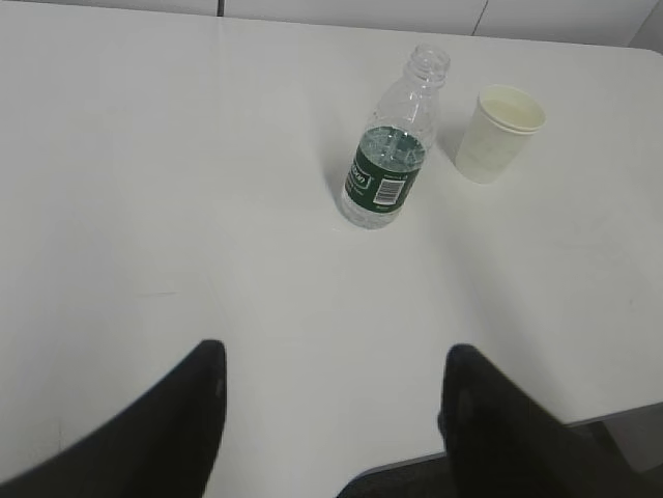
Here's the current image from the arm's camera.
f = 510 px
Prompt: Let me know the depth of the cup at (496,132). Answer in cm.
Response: 51.2 cm

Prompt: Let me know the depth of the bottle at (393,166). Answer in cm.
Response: 42.6 cm

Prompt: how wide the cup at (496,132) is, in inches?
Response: 2.4 in

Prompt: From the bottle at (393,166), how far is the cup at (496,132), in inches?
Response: 5.9 in

